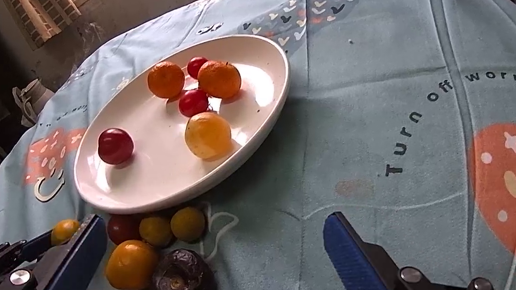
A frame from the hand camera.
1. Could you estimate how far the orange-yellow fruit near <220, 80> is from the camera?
~11.1 inches
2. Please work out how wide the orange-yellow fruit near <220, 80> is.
~1.7 inches
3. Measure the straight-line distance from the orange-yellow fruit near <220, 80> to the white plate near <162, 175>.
~4.2 inches
